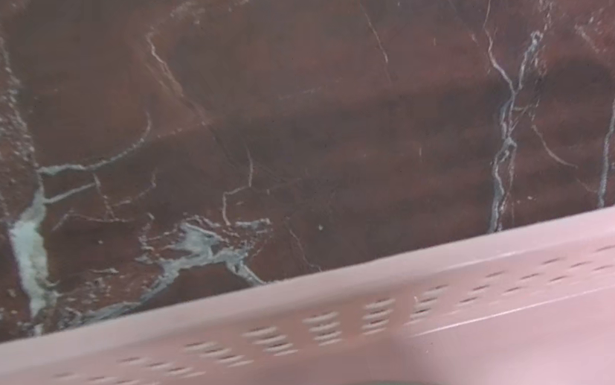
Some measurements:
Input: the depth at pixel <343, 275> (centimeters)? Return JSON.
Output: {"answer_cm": 10.5}
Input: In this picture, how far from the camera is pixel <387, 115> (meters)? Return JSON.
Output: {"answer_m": 0.209}
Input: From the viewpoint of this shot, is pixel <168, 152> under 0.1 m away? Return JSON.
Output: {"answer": false}
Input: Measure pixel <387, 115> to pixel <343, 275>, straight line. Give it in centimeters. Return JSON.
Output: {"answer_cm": 11.6}
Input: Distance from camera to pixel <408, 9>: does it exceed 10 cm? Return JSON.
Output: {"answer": true}
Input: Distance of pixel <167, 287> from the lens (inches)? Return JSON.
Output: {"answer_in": 7.6}
